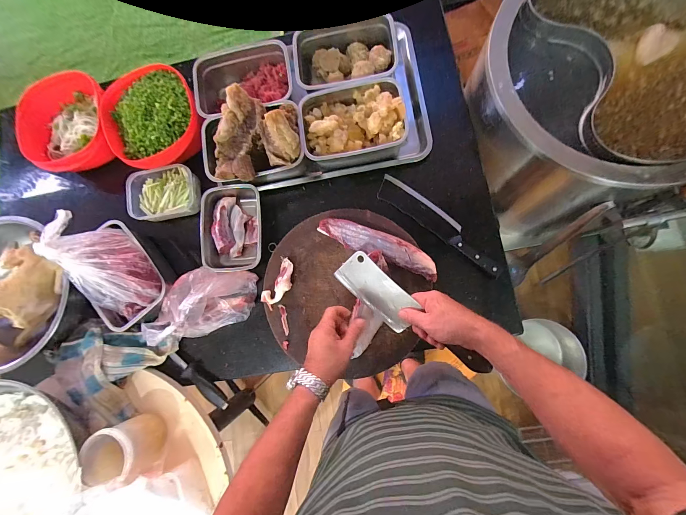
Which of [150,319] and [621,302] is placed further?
[621,302]

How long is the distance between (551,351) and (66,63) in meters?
2.968

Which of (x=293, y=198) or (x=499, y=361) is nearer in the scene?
(x=499, y=361)

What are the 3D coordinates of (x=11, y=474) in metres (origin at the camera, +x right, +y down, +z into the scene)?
(-0.611, 0.401, 0.542)

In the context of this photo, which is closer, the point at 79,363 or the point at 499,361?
the point at 499,361

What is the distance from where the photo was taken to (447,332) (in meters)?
0.429

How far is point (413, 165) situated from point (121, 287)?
0.628m

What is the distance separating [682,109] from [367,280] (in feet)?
2.146

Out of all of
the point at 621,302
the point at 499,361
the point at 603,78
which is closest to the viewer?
the point at 499,361

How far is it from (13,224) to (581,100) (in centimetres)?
121.1

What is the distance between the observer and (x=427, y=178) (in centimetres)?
62.9

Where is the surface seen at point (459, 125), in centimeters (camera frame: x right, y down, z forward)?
(24.6, -27.7, 62.0)

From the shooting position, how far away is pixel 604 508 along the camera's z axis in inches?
9.99

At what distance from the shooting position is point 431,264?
0.549 meters

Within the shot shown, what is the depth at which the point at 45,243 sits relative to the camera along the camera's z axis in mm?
518

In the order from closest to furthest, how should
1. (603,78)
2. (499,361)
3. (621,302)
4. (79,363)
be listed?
(499,361), (603,78), (79,363), (621,302)

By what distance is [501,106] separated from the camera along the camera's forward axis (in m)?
0.550

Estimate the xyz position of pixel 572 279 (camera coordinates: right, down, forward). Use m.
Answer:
(0.873, 0.085, 1.117)

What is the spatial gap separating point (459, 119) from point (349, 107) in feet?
0.780

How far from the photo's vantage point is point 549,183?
76.2cm

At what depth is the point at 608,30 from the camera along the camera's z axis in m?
0.567

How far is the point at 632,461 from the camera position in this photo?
27.9 cm

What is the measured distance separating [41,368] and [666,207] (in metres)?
1.324
